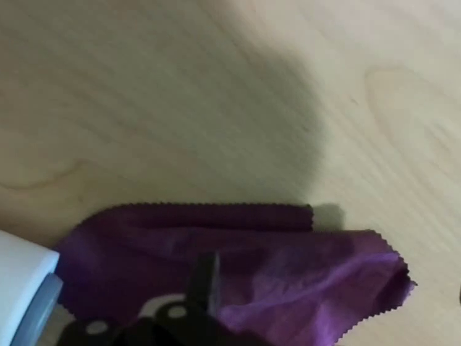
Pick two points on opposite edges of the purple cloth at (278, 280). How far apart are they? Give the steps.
True span ~ 18.7 cm
Endpoints: (68, 235), (398, 306)
Apparent span = sqrt((398 - 68)**2 + (306 - 235)**2) = 338 px
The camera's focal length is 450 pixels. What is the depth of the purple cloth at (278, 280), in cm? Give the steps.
Distance from the camera = focal length * true span / apparent span = 450 * 18.7 / 338 = 24.9 cm
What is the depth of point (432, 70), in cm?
20.6
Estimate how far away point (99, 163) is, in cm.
22.1
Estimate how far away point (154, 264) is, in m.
0.245
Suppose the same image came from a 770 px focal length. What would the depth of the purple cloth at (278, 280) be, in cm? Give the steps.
Distance from the camera = focal length * true span / apparent span = 770 * 18.7 / 338 = 42.6 cm
